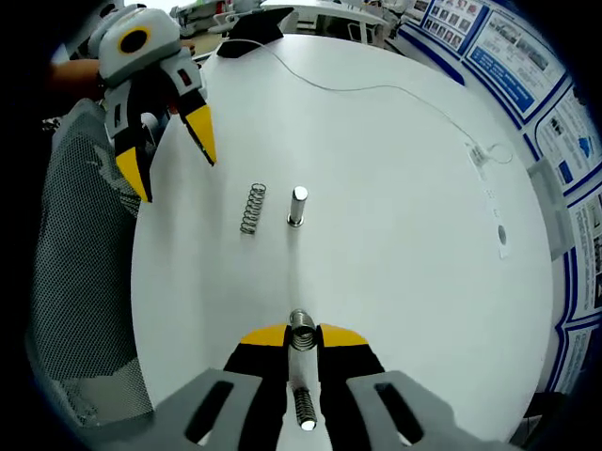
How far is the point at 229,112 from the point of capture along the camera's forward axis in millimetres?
241

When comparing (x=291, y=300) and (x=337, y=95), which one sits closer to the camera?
(x=291, y=300)

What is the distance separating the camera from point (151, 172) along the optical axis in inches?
7.88

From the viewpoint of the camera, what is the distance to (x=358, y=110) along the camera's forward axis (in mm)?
270

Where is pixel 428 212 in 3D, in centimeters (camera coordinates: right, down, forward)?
(16.3, -2.6, 22.5)

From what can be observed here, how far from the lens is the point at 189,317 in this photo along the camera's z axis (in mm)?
159

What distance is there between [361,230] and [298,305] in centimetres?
10.1

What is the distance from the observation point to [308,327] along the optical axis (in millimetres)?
113

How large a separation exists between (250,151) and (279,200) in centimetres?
7.7

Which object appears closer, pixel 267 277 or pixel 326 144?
pixel 267 277

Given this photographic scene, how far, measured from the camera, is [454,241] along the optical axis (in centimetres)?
21.8

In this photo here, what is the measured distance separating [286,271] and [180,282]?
0.110 meters

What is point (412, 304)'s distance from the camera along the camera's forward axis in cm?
18.7

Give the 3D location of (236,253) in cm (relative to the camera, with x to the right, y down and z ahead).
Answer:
(-6.6, 2.0, 18.4)

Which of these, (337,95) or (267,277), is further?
(337,95)

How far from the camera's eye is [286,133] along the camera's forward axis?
23.6 cm

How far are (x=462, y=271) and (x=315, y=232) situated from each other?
0.696 feet

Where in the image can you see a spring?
[305,405]
